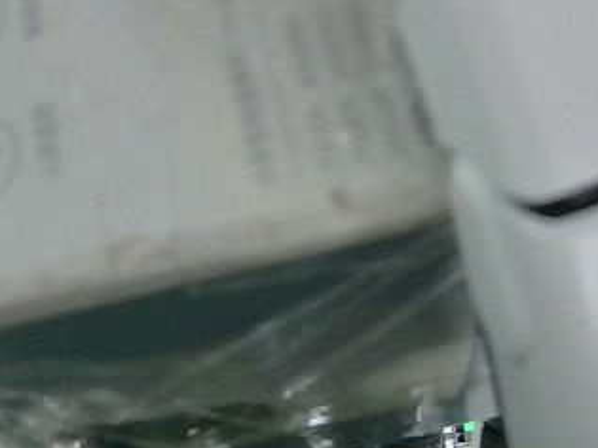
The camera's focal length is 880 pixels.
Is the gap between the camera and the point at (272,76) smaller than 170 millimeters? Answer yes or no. Yes
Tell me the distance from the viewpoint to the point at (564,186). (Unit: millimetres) Its depth is about 69 millimeters.
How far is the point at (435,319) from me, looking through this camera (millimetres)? Approximately 114 millimeters.
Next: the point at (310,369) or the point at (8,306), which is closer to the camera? The point at (8,306), by the look of it.
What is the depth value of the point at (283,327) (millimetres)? About 120 millimeters from the camera.
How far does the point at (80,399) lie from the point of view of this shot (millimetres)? It's roughly 134 millimeters from the lens.
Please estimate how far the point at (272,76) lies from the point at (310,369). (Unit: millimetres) Roughly 49 millimeters in a straight line.
